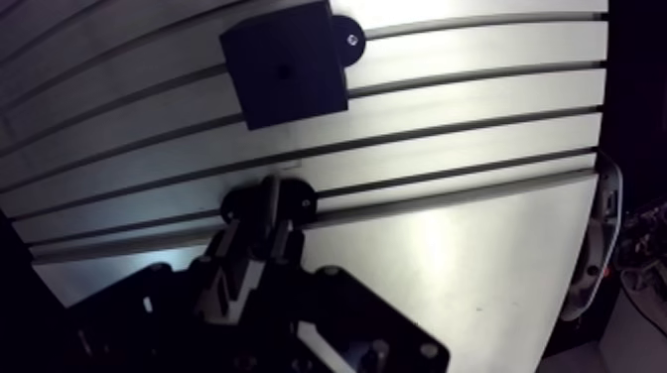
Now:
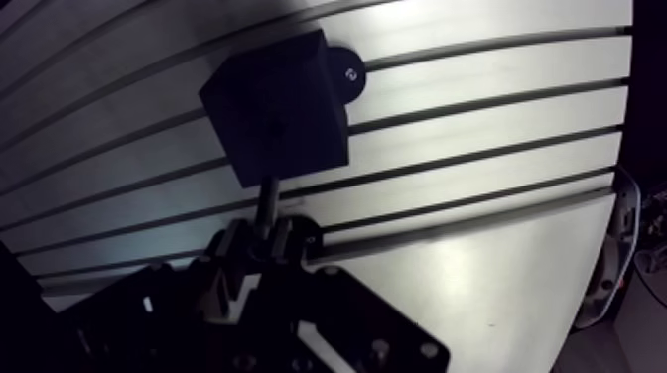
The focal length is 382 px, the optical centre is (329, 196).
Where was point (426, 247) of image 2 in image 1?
[415, 216]
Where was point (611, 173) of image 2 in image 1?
[593, 154]
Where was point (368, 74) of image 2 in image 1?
[367, 42]
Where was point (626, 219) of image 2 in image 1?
[609, 202]
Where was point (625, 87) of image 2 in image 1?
[604, 70]
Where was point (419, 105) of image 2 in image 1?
[412, 74]
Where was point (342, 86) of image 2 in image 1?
[345, 49]
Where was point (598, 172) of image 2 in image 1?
[580, 151]
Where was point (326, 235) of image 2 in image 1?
[319, 201]
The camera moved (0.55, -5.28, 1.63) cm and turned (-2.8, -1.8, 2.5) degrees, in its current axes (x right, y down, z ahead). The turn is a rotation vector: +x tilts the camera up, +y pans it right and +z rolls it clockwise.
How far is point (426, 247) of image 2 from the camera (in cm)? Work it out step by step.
Match in image 1: (415, 216)
Lens distortion: small
With the camera's turn undone = (415, 216) rotated by (2.8, 1.8, -2.5) degrees = (428, 193)
Disparity in y = 193 − 247 = -54 px
Pixels from centre = 193 − 196 = -3 px
Depth = (focal length × move down − pixels from centre × move ahead) ÷ disparity = (382 × (-5.28) − (-3) × 1.63) ÷ (-54) = (-2016.96 − (-4.89)) ÷ (-54) = -2012.07 ÷ (-54) = 37.3 cm
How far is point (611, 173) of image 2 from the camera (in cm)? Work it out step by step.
Match in image 1: (593, 154)
Lens distortion: too large to triangulate
Estimated depth ≈ 32.1 cm
